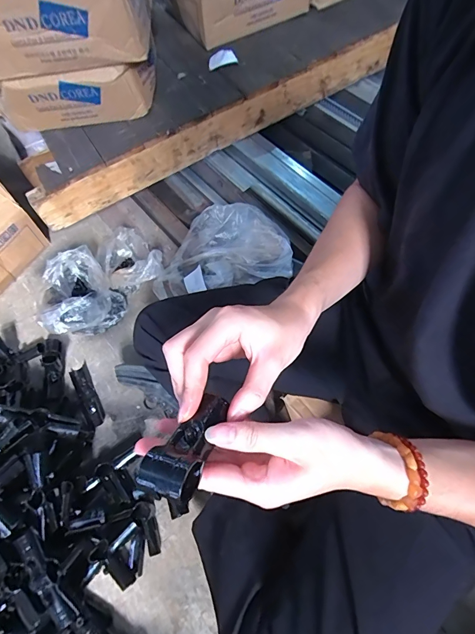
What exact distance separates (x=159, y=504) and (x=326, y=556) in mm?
325

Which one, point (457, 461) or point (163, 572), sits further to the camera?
point (163, 572)

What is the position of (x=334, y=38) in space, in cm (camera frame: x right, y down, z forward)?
(28.7, -82.2, 106.7)

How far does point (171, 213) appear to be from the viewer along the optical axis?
2.842 feet

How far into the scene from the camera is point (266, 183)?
33.94 inches

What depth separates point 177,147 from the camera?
833 mm

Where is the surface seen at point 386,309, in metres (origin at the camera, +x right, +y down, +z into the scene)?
(0.165, -0.009, 0.400)

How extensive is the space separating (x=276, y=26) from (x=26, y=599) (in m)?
1.336

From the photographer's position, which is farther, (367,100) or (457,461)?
(367,100)

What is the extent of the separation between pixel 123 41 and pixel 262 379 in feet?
2.398

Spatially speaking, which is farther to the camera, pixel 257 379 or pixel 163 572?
pixel 163 572

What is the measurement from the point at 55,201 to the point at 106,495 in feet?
1.932

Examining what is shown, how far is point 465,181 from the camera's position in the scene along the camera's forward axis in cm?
24.9

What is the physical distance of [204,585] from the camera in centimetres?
56.7

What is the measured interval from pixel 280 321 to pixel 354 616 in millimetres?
309

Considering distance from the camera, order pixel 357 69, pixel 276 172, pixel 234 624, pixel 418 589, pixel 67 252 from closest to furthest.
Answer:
pixel 418 589, pixel 234 624, pixel 67 252, pixel 276 172, pixel 357 69

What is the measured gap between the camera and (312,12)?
1029mm

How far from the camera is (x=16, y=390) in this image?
691mm

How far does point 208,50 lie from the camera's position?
0.926 metres

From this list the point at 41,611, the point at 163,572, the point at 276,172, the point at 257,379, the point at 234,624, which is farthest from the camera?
the point at 276,172

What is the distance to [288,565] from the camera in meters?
0.420

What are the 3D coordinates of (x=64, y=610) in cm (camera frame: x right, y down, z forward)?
(-23.7, 40.3, 49.6)

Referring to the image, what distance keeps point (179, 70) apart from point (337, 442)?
39.07 inches
